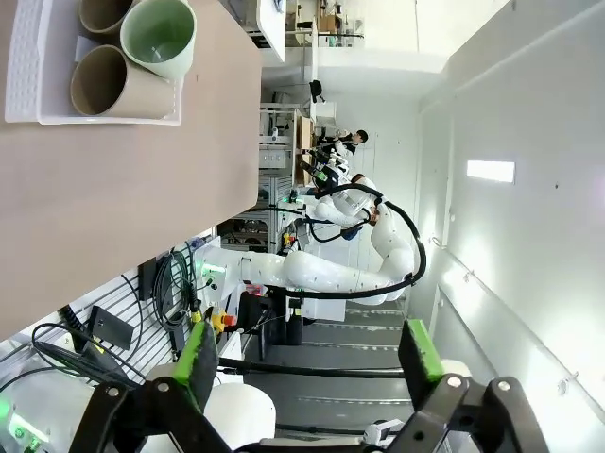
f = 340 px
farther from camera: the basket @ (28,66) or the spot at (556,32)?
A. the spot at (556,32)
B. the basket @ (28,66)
A
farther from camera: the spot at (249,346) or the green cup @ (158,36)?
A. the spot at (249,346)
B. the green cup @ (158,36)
A
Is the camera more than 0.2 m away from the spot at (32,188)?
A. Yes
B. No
A
